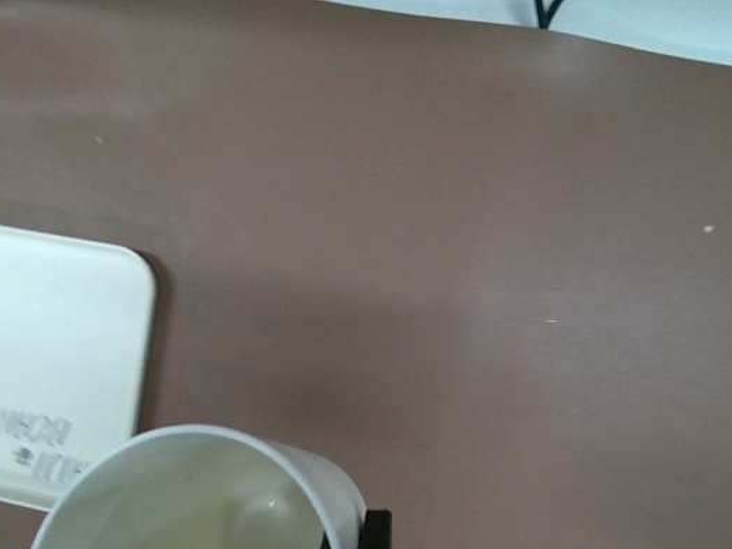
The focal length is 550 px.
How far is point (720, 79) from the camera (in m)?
0.379
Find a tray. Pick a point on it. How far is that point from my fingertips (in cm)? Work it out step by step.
Where the fingertips would meet: pixel (359, 538), depth ≈ 16.4 cm
Tray: pixel (34, 381), depth ≈ 44.2 cm
Forward = object depth − fingertip depth = 44.2 − 16.4 = 27.8 cm
Right of the fingertips ≈ -28.4 cm
Down from the fingertips ≈ -2.5 cm
Total distance = √(forward² + right² + down²) = √(27.8² + (-28.4)² + (-2.5)²) = 39.8 cm
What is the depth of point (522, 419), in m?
0.401
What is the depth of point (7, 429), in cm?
44.6
